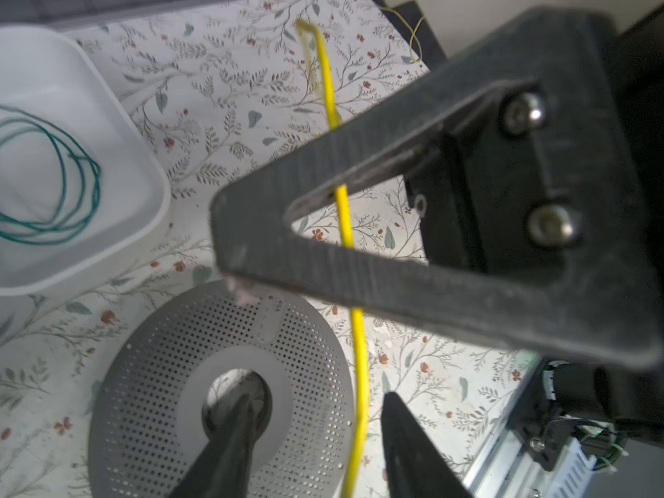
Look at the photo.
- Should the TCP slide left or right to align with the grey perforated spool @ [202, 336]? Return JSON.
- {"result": "left"}
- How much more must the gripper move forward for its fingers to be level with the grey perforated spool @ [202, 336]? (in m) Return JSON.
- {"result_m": 0.118}
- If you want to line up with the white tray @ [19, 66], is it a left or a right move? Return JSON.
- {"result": "left"}
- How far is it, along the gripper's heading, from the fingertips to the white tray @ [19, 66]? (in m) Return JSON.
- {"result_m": 0.282}
